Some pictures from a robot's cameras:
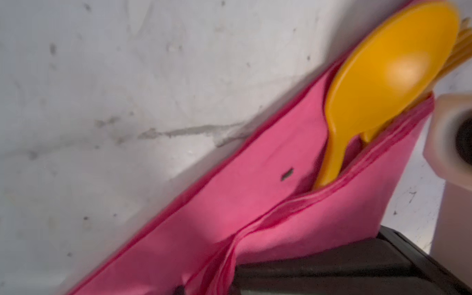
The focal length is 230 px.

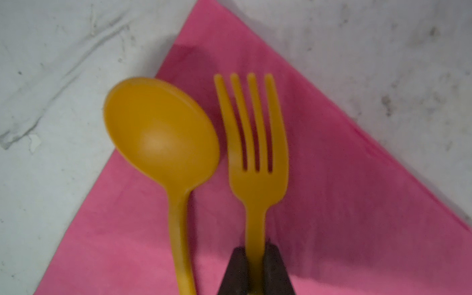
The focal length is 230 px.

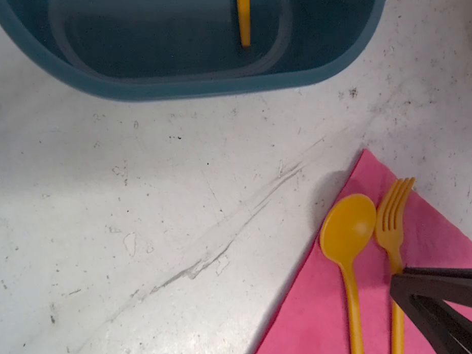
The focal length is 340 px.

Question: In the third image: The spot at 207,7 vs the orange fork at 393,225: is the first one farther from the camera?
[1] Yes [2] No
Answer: 2

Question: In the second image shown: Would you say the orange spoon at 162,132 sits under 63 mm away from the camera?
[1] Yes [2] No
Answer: 2

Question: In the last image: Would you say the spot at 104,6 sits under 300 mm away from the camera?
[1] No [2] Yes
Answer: 2

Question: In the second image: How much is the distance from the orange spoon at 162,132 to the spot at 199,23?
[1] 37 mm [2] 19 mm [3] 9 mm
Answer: 1

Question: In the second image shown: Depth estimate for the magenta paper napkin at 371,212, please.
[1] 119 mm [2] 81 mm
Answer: 2

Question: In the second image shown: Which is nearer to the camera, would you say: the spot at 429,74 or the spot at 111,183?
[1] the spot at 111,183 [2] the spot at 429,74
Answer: 2

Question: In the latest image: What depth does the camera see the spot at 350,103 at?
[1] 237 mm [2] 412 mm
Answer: 1

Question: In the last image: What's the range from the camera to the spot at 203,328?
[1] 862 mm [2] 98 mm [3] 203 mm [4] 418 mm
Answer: 3

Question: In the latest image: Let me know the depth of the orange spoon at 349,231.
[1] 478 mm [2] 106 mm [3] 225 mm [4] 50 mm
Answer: 3

